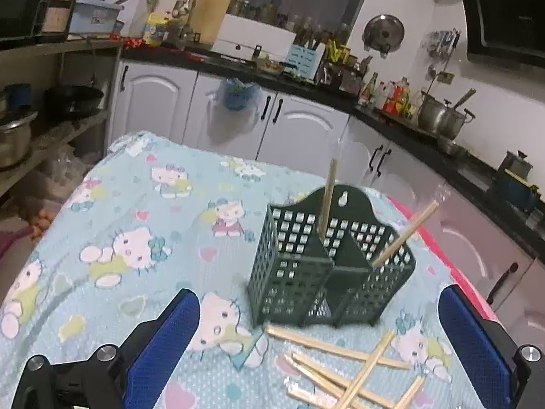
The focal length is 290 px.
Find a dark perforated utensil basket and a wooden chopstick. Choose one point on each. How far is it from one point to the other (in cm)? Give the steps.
Dark perforated utensil basket: pixel (304, 280), depth ≈ 29.6 cm
Wooden chopstick: pixel (282, 334), depth ≈ 30.9 cm
Offset across the image ≈ 7.2 cm
Depth offset = 30.9 - 29.6 = 1.3 cm
Straight-line distance = √(offset across the image² + depth offset²) = √(7.2² + 1.3²) = 7.3 cm
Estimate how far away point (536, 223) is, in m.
0.63
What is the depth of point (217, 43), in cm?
158.3
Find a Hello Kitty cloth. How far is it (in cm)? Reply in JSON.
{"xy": [161, 218], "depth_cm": 41.0}
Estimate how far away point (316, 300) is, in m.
0.32
